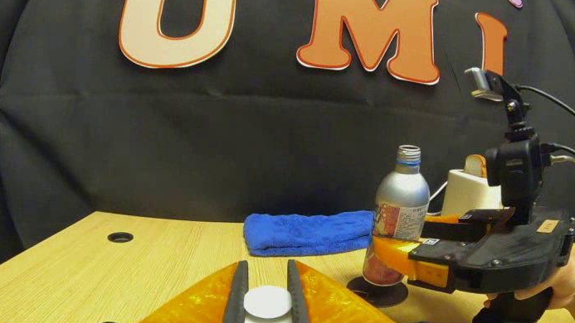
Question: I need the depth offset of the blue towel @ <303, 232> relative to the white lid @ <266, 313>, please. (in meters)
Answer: about 0.45 m

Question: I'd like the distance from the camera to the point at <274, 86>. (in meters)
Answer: about 0.54 m

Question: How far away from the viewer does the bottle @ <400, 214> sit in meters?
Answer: about 0.24 m

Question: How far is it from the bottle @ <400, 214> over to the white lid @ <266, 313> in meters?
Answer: about 0.19 m

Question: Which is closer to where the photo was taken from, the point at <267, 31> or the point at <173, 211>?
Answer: the point at <267, 31>

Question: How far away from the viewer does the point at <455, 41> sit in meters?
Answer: about 0.53 m

